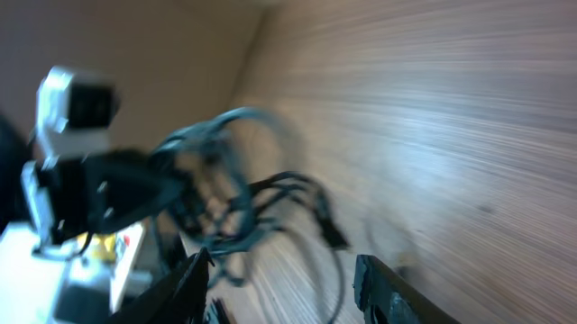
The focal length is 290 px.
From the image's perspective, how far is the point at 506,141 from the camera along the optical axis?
28.3 cm

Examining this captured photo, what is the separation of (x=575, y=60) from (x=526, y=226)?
0.153 metres

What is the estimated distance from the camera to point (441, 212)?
316 millimetres

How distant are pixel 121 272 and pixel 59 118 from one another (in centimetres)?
225.5

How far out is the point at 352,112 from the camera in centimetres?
46.8

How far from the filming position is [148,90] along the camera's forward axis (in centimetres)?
82.7

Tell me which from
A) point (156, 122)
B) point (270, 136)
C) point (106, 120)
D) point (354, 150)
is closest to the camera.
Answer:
point (106, 120)

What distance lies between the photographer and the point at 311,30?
64.2 cm

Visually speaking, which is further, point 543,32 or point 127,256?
point 127,256

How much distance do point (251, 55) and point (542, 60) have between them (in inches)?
29.01

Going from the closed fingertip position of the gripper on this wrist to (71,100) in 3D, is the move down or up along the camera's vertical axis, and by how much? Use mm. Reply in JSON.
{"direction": "up", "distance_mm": 81}

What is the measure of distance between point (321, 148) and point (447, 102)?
21.4 centimetres

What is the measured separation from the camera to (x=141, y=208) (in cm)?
22.4

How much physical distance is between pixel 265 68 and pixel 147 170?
0.619 m

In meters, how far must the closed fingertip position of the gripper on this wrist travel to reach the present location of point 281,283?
0.440

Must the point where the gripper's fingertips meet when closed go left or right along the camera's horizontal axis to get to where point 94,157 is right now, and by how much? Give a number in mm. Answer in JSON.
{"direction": "left", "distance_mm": 147}

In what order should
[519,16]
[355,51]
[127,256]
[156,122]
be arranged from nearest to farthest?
[519,16] → [355,51] → [156,122] → [127,256]

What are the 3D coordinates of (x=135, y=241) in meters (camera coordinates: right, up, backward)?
(-1.041, -0.560, -2.020)

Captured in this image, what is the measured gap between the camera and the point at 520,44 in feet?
0.970

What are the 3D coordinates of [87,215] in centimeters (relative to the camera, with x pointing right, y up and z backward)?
(-15.5, -4.2, -22.6)

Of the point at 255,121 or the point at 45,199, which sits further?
the point at 255,121

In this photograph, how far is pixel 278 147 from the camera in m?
0.622

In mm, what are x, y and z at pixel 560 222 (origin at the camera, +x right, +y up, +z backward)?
(225, -50, -237)

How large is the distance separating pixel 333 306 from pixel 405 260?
0.130 meters

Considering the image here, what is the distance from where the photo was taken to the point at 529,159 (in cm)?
26.4

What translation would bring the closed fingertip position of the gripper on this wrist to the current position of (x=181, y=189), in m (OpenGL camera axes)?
(-0.080, 0.013, -0.130)
